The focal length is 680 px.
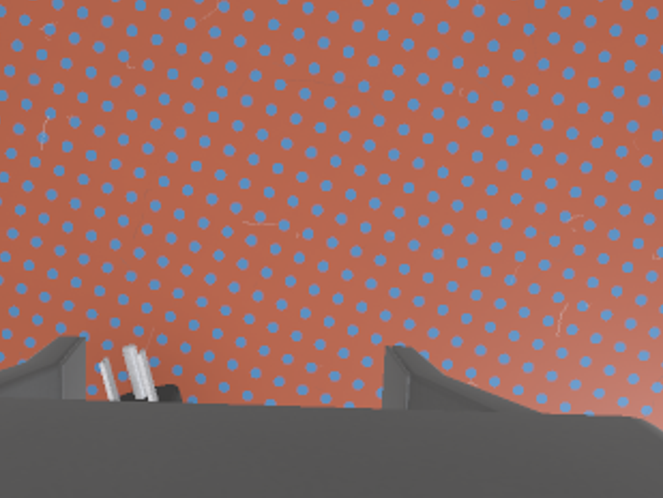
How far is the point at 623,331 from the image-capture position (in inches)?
10.06

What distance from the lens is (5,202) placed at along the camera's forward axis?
228 millimetres

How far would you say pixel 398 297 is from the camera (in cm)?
24.6

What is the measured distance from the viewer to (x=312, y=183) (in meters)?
0.237

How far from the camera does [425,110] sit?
238 millimetres

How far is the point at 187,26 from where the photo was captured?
22.5 centimetres

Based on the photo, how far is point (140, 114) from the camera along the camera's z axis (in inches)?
8.98

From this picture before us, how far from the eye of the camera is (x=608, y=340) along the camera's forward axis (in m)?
0.255
